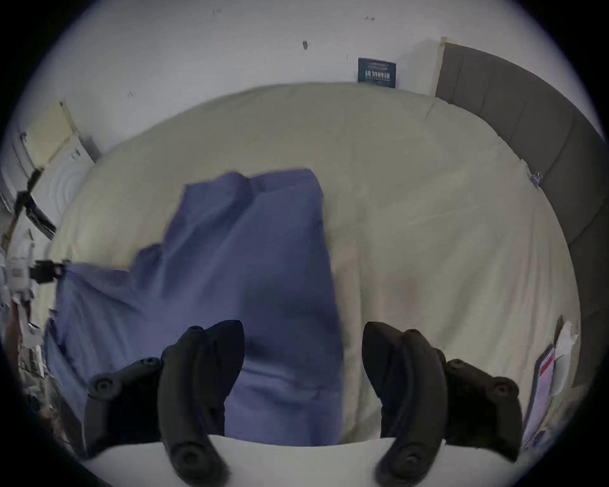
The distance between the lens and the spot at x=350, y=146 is 20.4 centimetres.
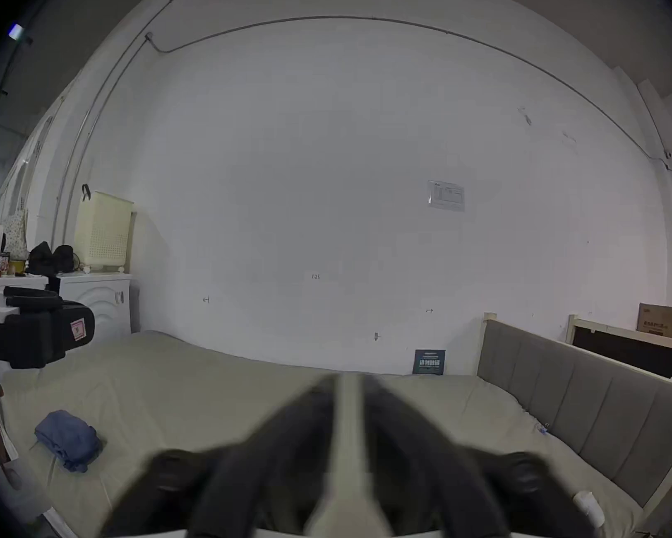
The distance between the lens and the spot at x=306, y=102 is 122.5 centimetres.
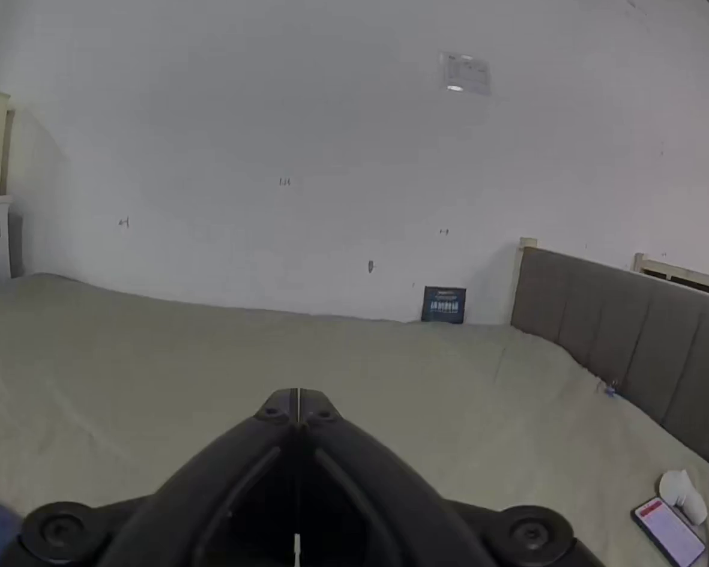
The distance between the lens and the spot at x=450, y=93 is 113.7 centimetres.
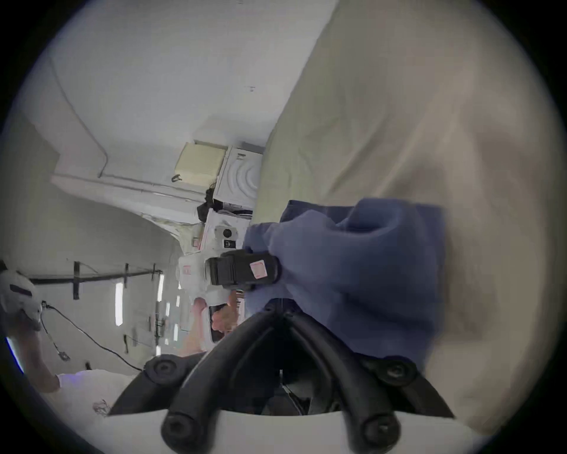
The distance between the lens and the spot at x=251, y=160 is 143.2 centimetres.
